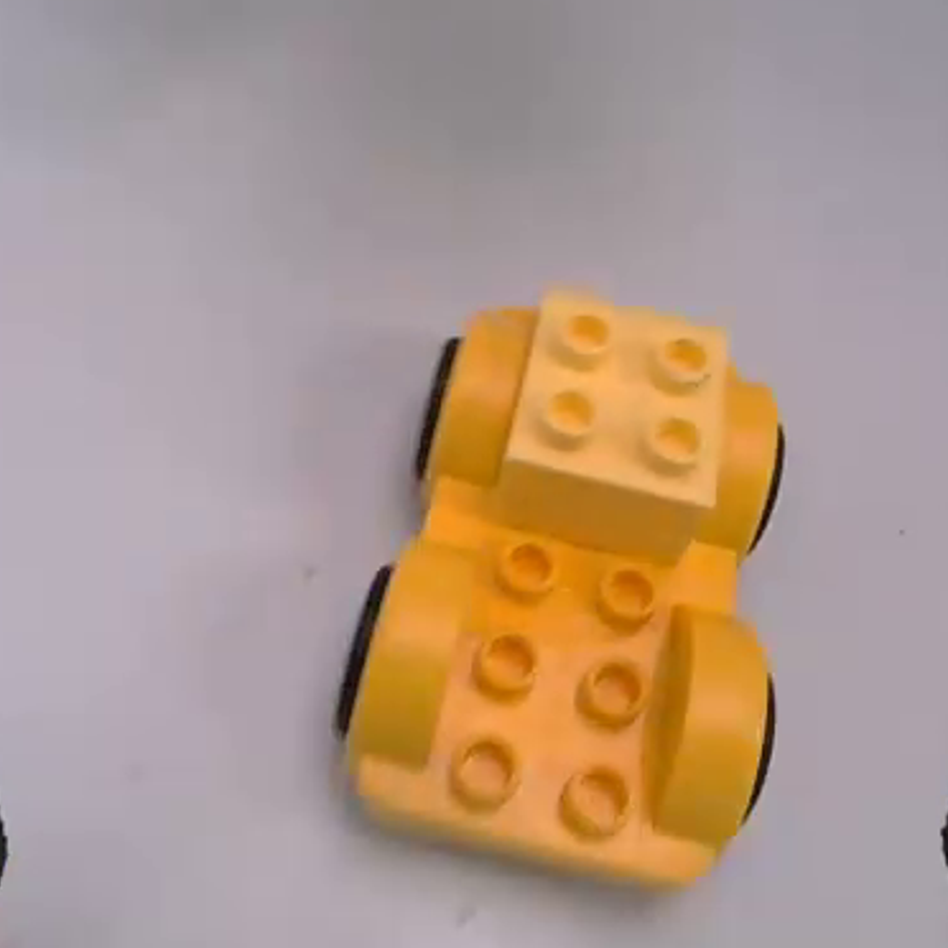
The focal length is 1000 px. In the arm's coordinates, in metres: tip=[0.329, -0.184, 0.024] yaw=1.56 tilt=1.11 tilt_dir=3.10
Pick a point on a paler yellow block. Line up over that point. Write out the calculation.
Paler yellow block: at (617, 421)
Going straight down, the gripper lands at: (446, 932)
Gap right in the picture ≈ 0.022 m
Gap up in the picture ≈ 0.064 m
Picture right, in the arm's axes = (cos(yaw), sin(yaw)) = (cos(1.56), sin(1.56)) = (0.011, 1.000)
Picture up, in the arm's axes = (-sin(yaw), cos(yaw)) = (-1.000, 0.011)
Move = gap right × picture right + gap up × picture up = 0.022 × (0.011, 1.000) + 0.064 × (-1.000, 0.011) = (-0.064, 0.023) m
Target = tip + move = (0.329, -0.184) + (-0.064, 0.023) = (0.265, -0.161) m
Distance to move = √((-0.064)² + 0.023²) = 0.068 m
Lined up before moving (within 0.02 m)? 0.068 ≥ 0.02, so no
